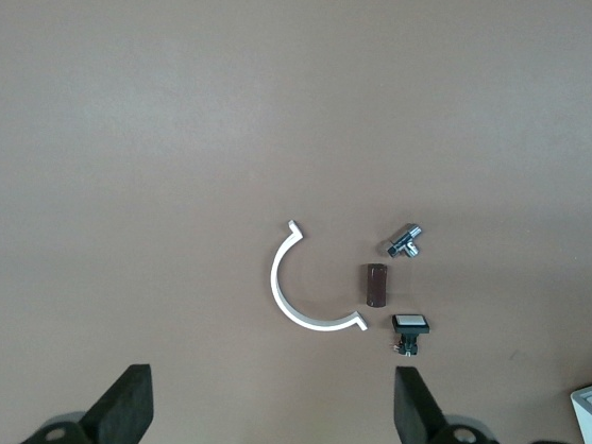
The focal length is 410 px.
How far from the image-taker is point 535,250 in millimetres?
615

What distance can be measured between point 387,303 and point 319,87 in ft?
1.113

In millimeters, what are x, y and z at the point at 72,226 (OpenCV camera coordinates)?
(-347, 8, 638)

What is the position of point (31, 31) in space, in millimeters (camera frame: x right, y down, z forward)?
(-377, -272, 593)

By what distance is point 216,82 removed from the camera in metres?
0.595

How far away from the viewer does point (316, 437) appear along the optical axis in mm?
679

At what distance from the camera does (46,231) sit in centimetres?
64.1

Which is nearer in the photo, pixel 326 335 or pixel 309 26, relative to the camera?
pixel 309 26

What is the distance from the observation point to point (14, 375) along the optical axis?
2.241ft

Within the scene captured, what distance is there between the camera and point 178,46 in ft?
1.932

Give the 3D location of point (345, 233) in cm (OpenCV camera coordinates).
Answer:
(7.5, 1.7, 62.2)

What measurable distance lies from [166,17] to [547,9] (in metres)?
0.525

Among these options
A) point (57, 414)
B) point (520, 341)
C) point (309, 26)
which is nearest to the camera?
point (309, 26)

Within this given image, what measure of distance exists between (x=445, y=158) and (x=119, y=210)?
0.495 metres

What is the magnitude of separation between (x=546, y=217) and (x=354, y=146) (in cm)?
30.6

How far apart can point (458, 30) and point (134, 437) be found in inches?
24.32

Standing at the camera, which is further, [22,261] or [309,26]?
[22,261]

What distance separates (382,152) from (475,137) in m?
0.135

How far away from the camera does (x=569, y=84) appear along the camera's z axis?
0.576 m

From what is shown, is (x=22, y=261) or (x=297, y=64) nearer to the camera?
(x=297, y=64)

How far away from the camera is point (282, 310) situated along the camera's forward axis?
0.647 meters

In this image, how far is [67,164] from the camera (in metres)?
0.622

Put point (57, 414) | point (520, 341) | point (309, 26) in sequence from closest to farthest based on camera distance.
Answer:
point (309, 26) → point (520, 341) → point (57, 414)
